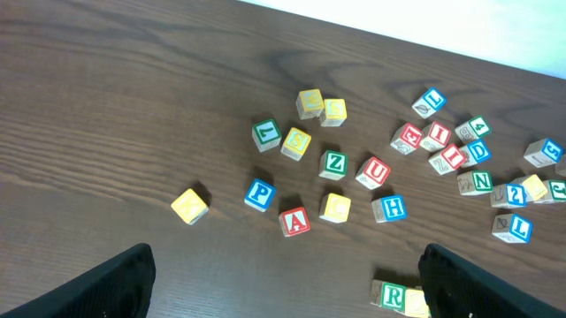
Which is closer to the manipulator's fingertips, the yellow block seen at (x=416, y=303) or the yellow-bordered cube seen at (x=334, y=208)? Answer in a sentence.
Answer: Of the yellow block seen at (x=416, y=303) and the yellow-bordered cube seen at (x=334, y=208), the manipulator's fingertips sit nearer to the yellow-bordered cube.
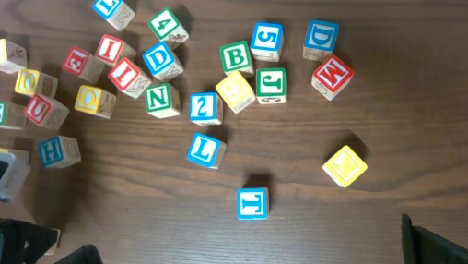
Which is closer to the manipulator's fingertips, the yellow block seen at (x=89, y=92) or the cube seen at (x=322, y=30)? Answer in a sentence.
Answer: Of the yellow block seen at (x=89, y=92) and the cube seen at (x=322, y=30), the manipulator's fingertips sit nearer to the cube.
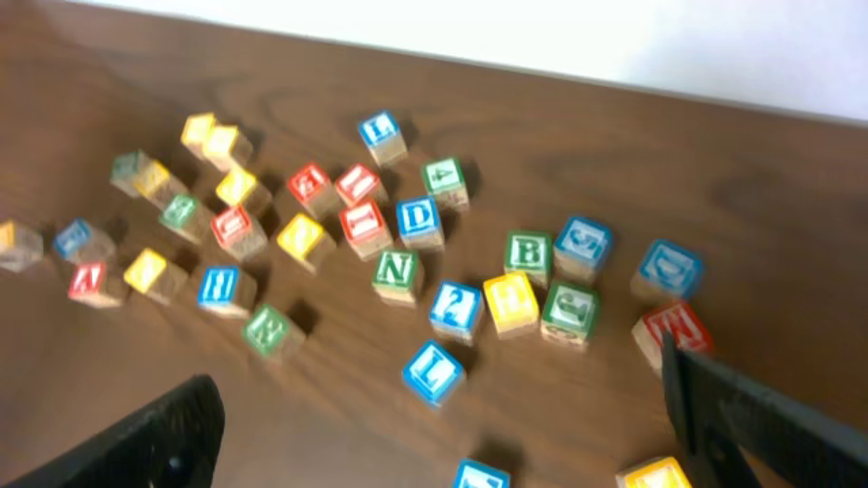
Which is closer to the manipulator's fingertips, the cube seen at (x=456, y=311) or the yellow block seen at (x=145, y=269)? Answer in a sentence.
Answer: Of the cube seen at (x=456, y=311) and the yellow block seen at (x=145, y=269), the manipulator's fingertips sit nearer to the cube.
